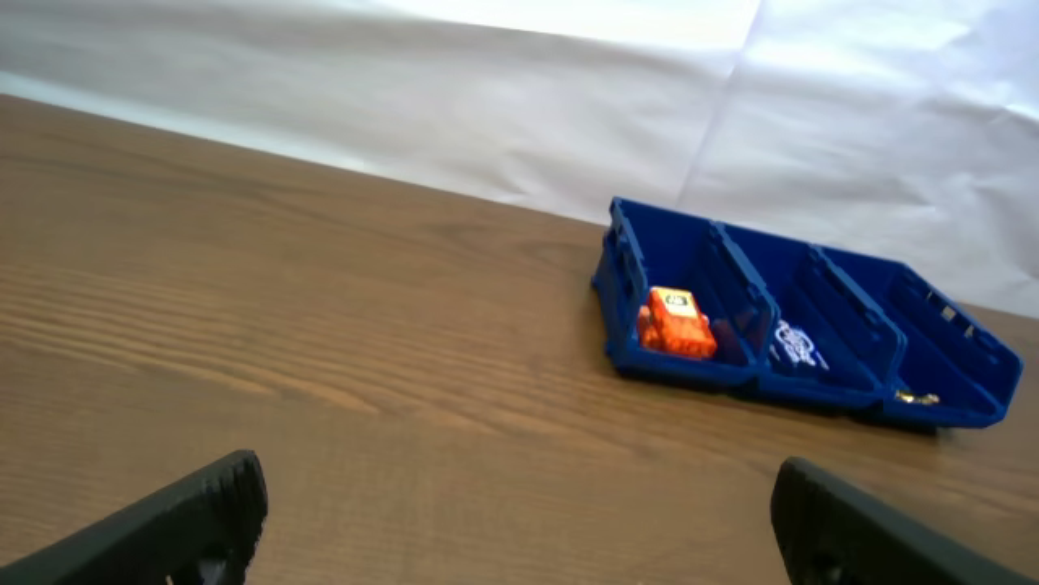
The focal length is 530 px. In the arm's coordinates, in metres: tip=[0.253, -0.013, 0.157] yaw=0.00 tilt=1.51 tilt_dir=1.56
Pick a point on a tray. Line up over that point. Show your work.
Tray: pixel (625, 301)
Spot straight below the gripper: below the picture
Offset right in the picture ≈ 0.100 m
Offset up in the picture ≈ 0.284 m
Picture right, in the arm's axes = (cos(yaw), sin(yaw)) = (cos(0.00), sin(0.00)) = (1.000, 0.000)
Picture up, in the arm's axes = (-sin(yaw), cos(yaw)) = (0.000, 1.000)
Move = offset right * picture right + offset up * picture up = 0.100 * (1.000, 0.000) + 0.284 * (0.000, 1.000) = (0.100, 0.284) m
Goal = tip + move = (0.253, -0.013) + (0.100, 0.284) = (0.353, 0.271) m
Distance to move = sqrt(0.100^2 + 0.284^2) = 0.301 m
Lined up to begin with (within 0.02 m)? 0.301 >= 0.02, so no
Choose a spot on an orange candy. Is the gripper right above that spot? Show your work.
Orange candy: pixel (677, 319)
Spot straight below the gripper: below the picture
Offset right in the picture ≈ 0.139 m
Offset up in the picture ≈ 0.272 m
Picture right, in the arm's axes = (cos(yaw), sin(yaw)) = (cos(0.00), sin(0.00)) = (1.000, 0.000)
Picture up, in the arm's axes = (-sin(yaw), cos(yaw)) = (0.000, 1.000)
Move = offset right * picture right + offset up * picture up = 0.139 * (1.000, 0.000) + 0.272 * (0.000, 1.000) = (0.139, 0.272) m
Goal = tip + move = (0.253, -0.013) + (0.139, 0.272) = (0.392, 0.259) m
Distance to move = sqrt(0.139^2 + 0.272^2) = 0.305 m
Lined up (within 0.02 m)? 0.305 >= 0.02, so no
